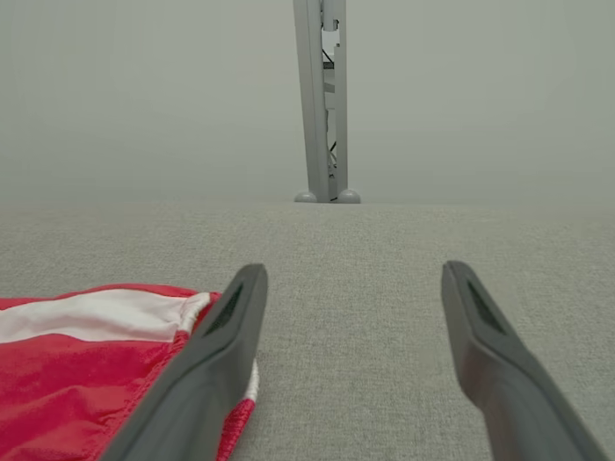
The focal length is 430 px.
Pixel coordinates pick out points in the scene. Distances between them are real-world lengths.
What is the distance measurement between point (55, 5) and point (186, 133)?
241 mm

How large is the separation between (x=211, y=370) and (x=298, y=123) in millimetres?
635

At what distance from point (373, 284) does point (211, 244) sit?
0.142 meters

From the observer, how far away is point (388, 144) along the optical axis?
683mm

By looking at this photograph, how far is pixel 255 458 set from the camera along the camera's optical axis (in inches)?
7.71

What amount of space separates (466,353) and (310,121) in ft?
2.071

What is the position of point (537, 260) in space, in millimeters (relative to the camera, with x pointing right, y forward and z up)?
(177, 320, -23)

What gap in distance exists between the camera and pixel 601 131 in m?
0.614

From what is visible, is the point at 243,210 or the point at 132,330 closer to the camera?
the point at 132,330

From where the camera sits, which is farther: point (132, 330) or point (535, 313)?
point (535, 313)

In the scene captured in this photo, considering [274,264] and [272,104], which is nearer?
[274,264]

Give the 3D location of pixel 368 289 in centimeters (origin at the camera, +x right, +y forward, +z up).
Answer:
(4.2, 29.4, -4.1)

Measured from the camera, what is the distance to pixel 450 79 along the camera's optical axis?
0.617 metres

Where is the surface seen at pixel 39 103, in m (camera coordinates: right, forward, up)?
(-0.421, 0.718, 0.200)

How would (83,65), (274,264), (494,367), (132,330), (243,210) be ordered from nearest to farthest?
(494,367) < (132,330) < (274,264) < (243,210) < (83,65)

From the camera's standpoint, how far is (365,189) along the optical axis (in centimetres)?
73.2

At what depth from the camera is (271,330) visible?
0.869ft

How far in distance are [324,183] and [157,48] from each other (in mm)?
317

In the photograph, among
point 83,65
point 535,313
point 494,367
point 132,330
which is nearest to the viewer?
point 494,367

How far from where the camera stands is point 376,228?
14.84 inches

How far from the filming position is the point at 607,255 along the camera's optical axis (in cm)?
32.4

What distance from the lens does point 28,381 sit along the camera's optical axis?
0.700ft

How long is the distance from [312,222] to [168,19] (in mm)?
421
